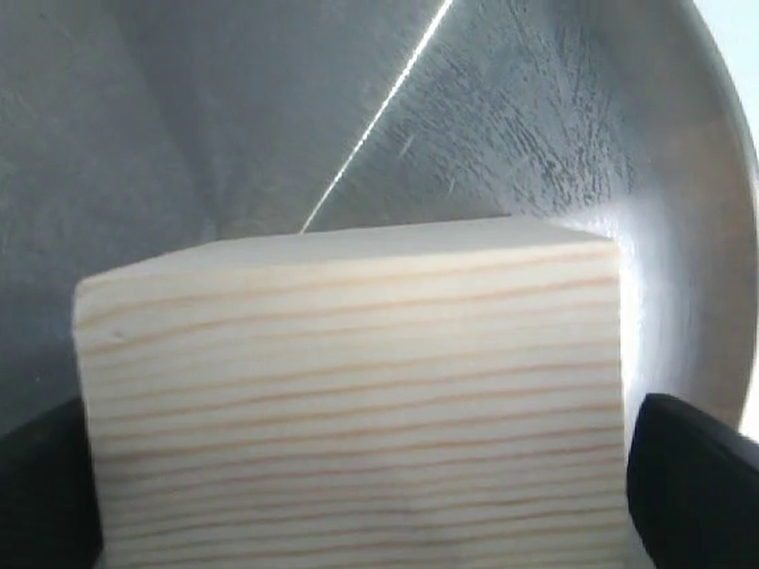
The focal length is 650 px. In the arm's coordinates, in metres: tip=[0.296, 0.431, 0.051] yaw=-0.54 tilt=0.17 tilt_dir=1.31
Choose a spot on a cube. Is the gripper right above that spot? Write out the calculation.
Cube: pixel (359, 450)
Going straight down, the gripper lands at: (378, 472)
Error right in the image ≈ -0.003 m
Error up in the image ≈ 0.017 m
Image right, in the arm's axes = (cos(yaw), sin(yaw)) = (cos(-0.54), sin(-0.54)) = (0.858, -0.514)
Image up, in the arm's axes = (-sin(yaw), cos(yaw)) = (0.514, 0.858)
Move = error right · image right + error up · image up = -0.003 · (0.858, -0.514) + 0.017 · (0.514, 0.858) = (0.006, 0.016) m
Target = tip + move = (0.296, 0.431) + (0.006, 0.016) = (0.302, 0.447) m
Distance to move = √(0.006² + 0.016²) = 0.017 m
Lined up (within 0.02 m)? 0.017 < 0.02, so yes
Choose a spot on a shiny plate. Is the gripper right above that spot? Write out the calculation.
Shiny plate: pixel (148, 132)
Going straight down, the gripper lands at: (378, 472)
Error right in the image ≈ -0.062 m
Error up in the image ≈ 0.061 m
Image right, in the arm's axes = (cos(yaw), sin(yaw)) = (cos(-0.54), sin(-0.54)) = (0.858, -0.514)
Image up, in the arm's axes = (-sin(yaw), cos(yaw)) = (0.514, 0.858)
Move = error right · image right + error up · image up = -0.062 · (0.858, -0.514) + 0.061 · (0.514, 0.858) = (-0.022, 0.084) m
Target = tip + move = (0.296, 0.431) + (-0.022, 0.084) = (0.274, 0.515) m
Distance to move = √((-0.022)² + 0.084²) = 0.087 m
Lined up (within 0.02 m)? 0.087 ≥ 0.02, so no
